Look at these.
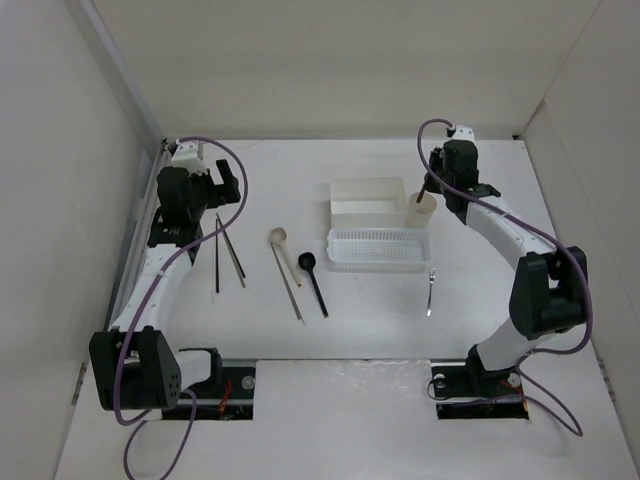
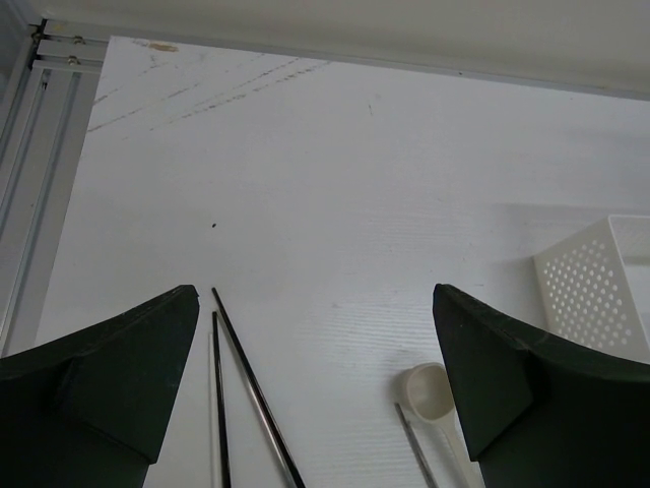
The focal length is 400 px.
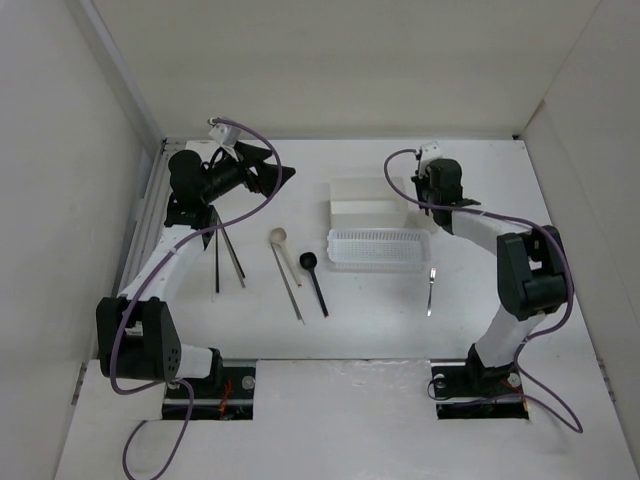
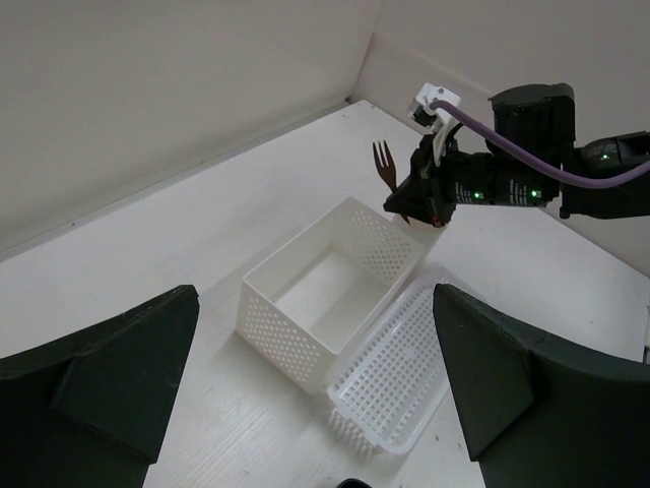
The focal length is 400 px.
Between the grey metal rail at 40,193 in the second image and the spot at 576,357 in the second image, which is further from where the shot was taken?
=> the grey metal rail at 40,193 in the second image
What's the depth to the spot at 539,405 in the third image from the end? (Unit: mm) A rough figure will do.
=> 75 millimeters
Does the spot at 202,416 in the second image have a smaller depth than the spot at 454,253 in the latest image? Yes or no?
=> yes
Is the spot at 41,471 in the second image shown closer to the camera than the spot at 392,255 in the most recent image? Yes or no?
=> yes
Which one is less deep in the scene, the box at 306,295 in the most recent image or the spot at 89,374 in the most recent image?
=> the spot at 89,374 in the most recent image
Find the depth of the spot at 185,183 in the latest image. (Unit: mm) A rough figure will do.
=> 598 millimeters
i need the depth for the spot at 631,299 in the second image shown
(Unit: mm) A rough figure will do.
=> 305 millimeters
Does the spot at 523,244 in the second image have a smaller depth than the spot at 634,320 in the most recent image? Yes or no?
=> yes
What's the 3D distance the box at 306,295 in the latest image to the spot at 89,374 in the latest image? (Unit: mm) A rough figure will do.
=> 433 millimeters
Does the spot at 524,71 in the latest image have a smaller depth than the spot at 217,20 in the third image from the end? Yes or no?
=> no
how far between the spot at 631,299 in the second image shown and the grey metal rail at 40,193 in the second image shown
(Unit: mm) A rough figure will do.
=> 524 millimeters
